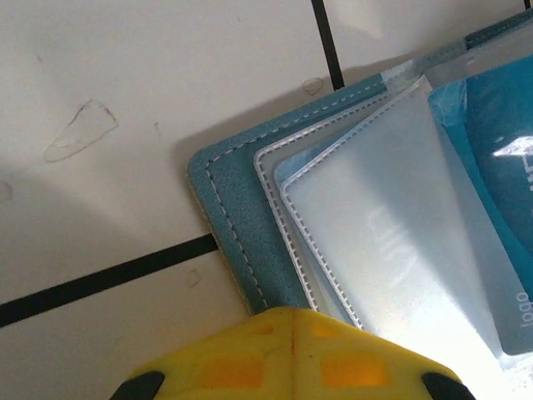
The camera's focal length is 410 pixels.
(1) Determine whether the gripper is lined up with the bright blue VIP card at 530,123 to a tolerance of 5cm.
Solution: No.
(2) How far is the bright blue VIP card at 530,123 in front of your fingers, counting only the direction they point, in cm?
Solution: About 3.3cm.
